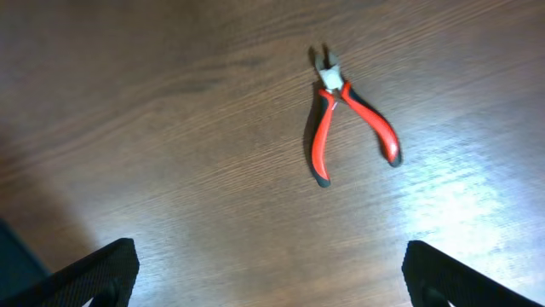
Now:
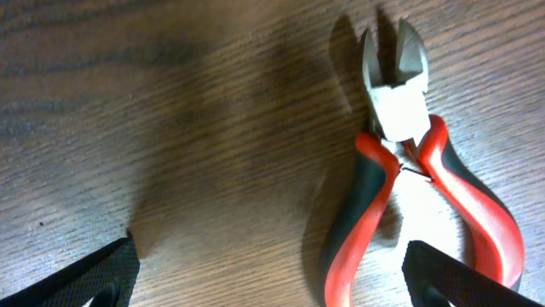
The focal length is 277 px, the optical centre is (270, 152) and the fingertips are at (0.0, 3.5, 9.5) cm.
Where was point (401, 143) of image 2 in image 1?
[333, 90]
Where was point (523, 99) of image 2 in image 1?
[385, 75]
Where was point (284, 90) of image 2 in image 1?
[293, 73]
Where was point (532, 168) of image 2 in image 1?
[399, 105]
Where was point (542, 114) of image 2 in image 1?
[395, 82]
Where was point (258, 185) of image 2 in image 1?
[284, 111]
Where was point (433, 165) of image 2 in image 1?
[346, 97]
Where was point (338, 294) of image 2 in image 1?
[317, 159]
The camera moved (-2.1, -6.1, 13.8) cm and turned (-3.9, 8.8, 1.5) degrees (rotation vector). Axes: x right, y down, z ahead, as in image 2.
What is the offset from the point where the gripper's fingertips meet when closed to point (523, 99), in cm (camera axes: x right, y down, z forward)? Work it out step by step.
In image 1: (385, 75)
Lens distortion: small
With the camera's turn undone = (385, 75) rotated by (3.9, -8.8, -1.5) degrees = (337, 56)
Shift in x = 337 - 523 = -186 px
Pixels from centre = 337 - 270 = 67 px
Depth = (focal length * move right - pixels from centre * move ahead) / shift = (277 * (-2.1) - 67 * 13.8) / (-186) = (-581.7 - 924.6) / (-186) = -1506.3 / (-186) = 8.1 cm
Right of the camera = (x - centre x) * depth / focal length = (523 - 270) * 8.1 / 277 = 7.4 cm
Down from the camera = (y - centre y) * depth / focal length = (99 - 152) * 8.1 / 277 = -1.5 cm
Offset = (right, down, depth) - fingertips = (7.4, -1.5, 8.1) - (0.0, 3.5, 9.5) = (7.4, -5.0, -1.4) cm
Between the fingers? no
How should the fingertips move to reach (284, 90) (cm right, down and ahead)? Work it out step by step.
In image 1: (293, 73)
Lens distortion: small
With the camera's turn undone = (293, 73) rotated by (3.9, -8.8, -1.5) degrees = (248, 52)
Shift in y = 52 - 90 = -38 px
Pixels from centre = 52 - 152 = -100 px
Depth = (focal length * move down - pixels from centre * move ahead) / shift = (277 * (-6.1) - (-100) * 13.8) / (-38) = (-1689.7 - (-1380)) / (-38) = -309.7 / (-38) = 8.2 cm
Right of the camera = (x - centre x) * depth / focal length = (284 - 270) * 8.2 / 277 = 0.4 cm
Down from the camera = (y - centre y) * depth / focal length = (90 - 152) * 8.2 / 277 = -1.8 cm
Offset = (right, down, depth) - fingertips = (0.4, -1.8, 8.2) - (0.0, 3.5, 9.5) = (0.4, -5.3, -1.3) cm
Between the fingers? no
